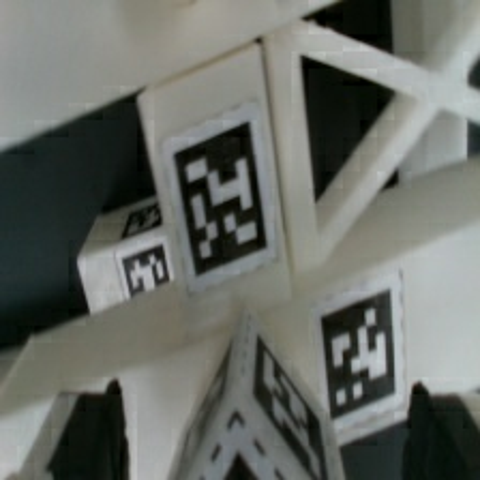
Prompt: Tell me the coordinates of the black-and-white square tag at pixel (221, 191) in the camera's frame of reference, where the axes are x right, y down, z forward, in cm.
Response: (-0.6, -0.7, 8.8)

